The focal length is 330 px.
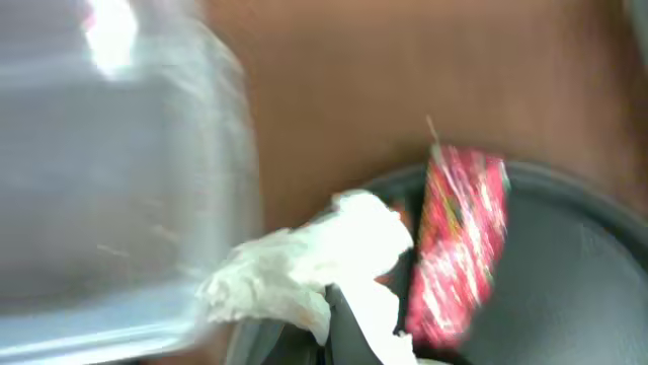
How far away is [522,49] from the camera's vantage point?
267mm

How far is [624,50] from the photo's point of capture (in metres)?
0.269

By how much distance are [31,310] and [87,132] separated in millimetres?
134

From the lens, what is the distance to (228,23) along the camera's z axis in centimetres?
26.0

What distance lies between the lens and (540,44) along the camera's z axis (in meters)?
0.268

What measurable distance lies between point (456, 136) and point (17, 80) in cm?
34.1

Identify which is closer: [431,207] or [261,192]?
[431,207]

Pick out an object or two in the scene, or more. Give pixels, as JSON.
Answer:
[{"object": "crumpled white tissue", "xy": [315, 258]}]

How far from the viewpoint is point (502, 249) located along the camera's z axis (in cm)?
24.9

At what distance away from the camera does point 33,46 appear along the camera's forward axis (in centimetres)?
25.0

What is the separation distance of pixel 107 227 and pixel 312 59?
0.200 m

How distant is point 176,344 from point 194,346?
0.013 meters

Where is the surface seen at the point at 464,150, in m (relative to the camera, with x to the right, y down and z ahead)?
(0.099, -0.023, 0.235)

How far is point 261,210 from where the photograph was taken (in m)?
0.250

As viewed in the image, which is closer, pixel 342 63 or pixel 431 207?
pixel 431 207

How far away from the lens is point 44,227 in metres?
0.240

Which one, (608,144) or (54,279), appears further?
(608,144)

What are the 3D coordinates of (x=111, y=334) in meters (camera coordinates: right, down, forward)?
(-0.154, 0.109, 0.235)
